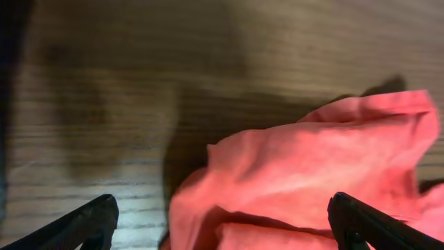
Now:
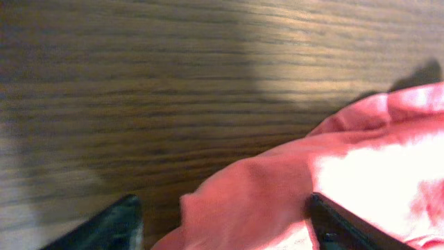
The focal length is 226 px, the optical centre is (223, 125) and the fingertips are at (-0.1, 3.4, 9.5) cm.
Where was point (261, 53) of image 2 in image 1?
[259, 60]
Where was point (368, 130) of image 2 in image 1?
[342, 123]
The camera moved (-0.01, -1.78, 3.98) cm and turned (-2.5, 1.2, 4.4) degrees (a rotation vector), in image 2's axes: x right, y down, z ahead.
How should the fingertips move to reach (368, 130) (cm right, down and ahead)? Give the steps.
Same point in image 1: (342, 123)
Lens distortion: small
Without the rotation = (342, 123) rotated by (2.5, -1.2, -4.4) degrees = (335, 104)
Shift in x = 335 - 368 = -33 px
Pixels from centre = 335 - 223 = 112 px
Depth = (focal length * move right - pixels from centre * move ahead) / shift = (226 * (-0.01) - 112 * 3.98) / (-33) = (-2.26 - 445.76) / (-33) = -448.02 / (-33) = 13.6 cm
Right of the camera = (x - centre x) * depth / focal length = (368 - 223) * 13.6 / 226 = 8.7 cm
Down from the camera = (y - centre y) * depth / focal length = (130 - 125) * 13.6 / 226 = 0.3 cm
From the fingertips = (right, down, depth) - fingertips = (8.7, 0.3, 13.6) - (-0.1, 3.4, 9.5) = (8.8, -3.1, 4.1) cm
Is that point where the fingertips would close? no
